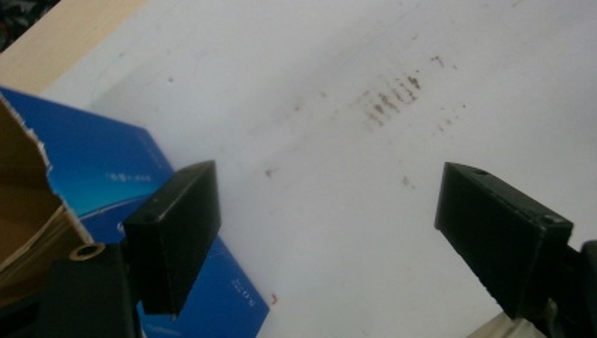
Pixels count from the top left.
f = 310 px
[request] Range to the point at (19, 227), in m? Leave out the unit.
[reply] 0.245
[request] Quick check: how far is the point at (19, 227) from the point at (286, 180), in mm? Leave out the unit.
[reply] 231
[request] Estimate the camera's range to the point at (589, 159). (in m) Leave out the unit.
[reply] 0.295
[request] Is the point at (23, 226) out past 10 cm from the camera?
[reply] yes
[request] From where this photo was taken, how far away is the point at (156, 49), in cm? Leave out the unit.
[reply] 34.4
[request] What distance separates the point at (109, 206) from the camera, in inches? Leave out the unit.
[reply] 7.6
